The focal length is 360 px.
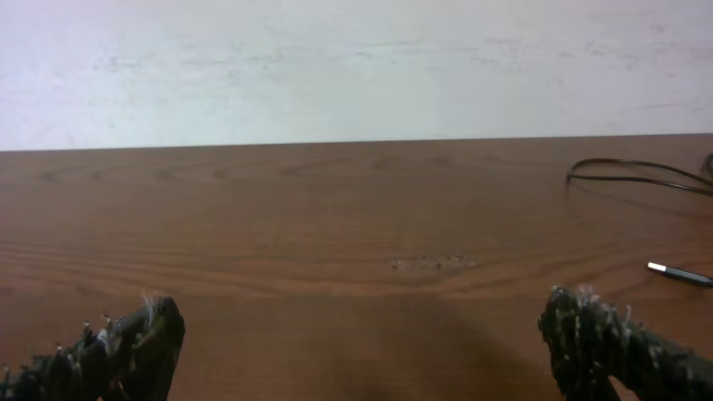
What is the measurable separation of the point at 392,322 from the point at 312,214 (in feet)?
0.596

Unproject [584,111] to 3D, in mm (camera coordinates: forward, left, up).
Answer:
(574, -370, 139)

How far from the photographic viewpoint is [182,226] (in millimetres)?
430

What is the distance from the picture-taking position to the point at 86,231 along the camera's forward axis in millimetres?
430

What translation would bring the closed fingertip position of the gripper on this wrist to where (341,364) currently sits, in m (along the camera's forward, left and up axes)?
(0.173, 0.009, -0.089)

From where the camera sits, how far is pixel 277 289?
0.337m

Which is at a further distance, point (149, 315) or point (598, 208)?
point (598, 208)

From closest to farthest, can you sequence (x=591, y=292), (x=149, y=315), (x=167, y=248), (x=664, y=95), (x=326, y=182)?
(x=149, y=315)
(x=591, y=292)
(x=167, y=248)
(x=326, y=182)
(x=664, y=95)

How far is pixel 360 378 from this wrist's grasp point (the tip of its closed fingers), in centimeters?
18.8

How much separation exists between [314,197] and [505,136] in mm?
346

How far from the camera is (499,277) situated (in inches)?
13.16

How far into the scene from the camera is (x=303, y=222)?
425mm

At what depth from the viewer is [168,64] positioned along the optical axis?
57.0cm

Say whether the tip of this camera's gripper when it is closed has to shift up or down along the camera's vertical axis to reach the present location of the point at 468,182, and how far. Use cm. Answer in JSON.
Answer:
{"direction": "up", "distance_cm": 5.7}

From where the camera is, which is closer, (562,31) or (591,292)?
(591,292)

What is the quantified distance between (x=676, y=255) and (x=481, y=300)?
0.208 metres

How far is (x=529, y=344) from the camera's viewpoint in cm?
27.4

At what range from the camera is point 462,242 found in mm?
381

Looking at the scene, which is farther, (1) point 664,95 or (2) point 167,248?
(1) point 664,95

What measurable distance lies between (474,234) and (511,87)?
296 mm

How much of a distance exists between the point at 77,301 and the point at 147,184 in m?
0.229

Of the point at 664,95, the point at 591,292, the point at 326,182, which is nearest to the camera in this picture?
the point at 591,292

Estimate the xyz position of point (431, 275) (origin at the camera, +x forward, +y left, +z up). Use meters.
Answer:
(0.341, -0.074, -0.073)

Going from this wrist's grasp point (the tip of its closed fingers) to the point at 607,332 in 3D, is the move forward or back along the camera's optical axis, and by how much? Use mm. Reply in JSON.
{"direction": "back", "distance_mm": 24}

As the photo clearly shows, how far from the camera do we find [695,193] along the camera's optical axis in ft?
1.438

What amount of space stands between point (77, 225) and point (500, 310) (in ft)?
1.607

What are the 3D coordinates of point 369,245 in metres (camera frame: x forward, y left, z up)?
(0.383, -0.017, -0.049)
